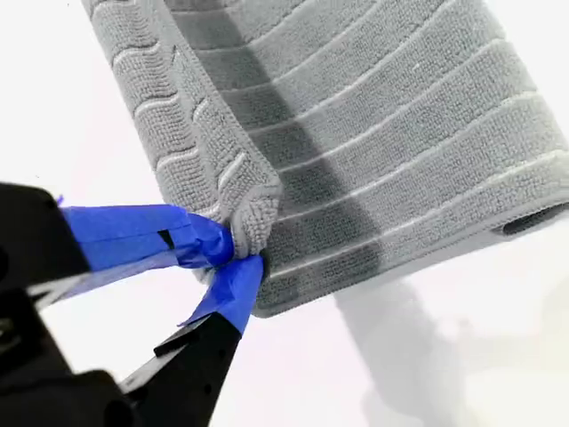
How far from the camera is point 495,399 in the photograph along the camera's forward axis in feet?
0.631

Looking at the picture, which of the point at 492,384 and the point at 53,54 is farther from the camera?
the point at 53,54

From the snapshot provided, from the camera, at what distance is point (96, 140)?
369 mm

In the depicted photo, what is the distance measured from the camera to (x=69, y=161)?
0.401m

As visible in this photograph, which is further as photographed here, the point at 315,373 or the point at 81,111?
the point at 81,111

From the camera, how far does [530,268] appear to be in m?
0.173

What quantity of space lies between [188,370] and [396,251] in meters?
0.105

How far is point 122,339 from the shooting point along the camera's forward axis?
1.163ft

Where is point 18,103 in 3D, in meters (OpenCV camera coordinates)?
(-0.299, -0.121, 0.445)

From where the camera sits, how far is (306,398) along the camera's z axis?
0.263 meters

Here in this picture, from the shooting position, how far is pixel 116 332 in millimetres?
357

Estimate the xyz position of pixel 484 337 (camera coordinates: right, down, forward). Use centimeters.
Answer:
(9.3, 5.9, 19.0)

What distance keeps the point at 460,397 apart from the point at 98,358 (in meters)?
0.319

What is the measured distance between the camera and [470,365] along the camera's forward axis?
0.645ft

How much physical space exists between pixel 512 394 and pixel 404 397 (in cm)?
5.6

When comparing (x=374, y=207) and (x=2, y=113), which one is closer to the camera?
(x=374, y=207)

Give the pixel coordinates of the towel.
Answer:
[382, 116]
